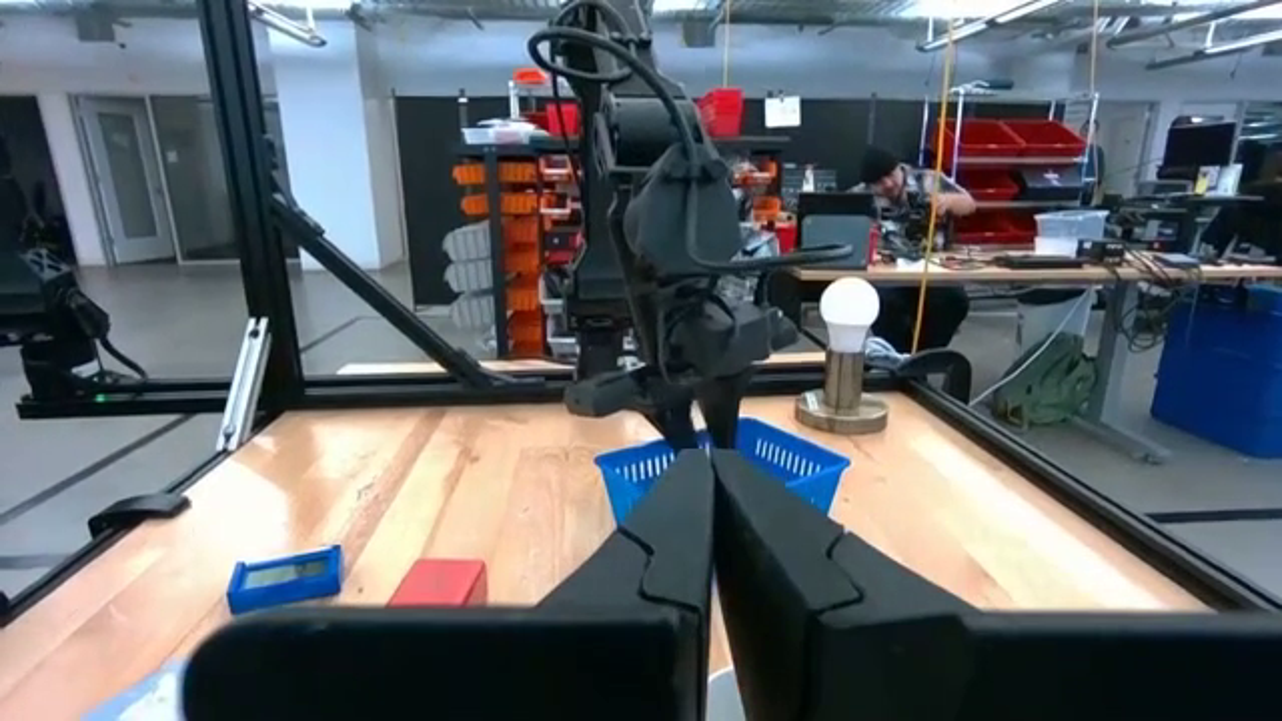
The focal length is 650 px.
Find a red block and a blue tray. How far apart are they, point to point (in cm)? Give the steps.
Red block: pixel (443, 581), depth ≈ 37.1 cm
Blue tray: pixel (644, 463), depth ≈ 48.0 cm
Offset in the image plane ≈ 12.6 cm
Depth offset = 48.0 - 37.1 = 10.9 cm
Total distance = sqrt(offset in the image plane^2 + depth offset^2) = sqrt(12.6^2 + 10.9^2) = 16.7 cm
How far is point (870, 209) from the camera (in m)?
2.155
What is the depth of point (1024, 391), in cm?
264.7
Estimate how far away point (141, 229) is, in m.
4.418
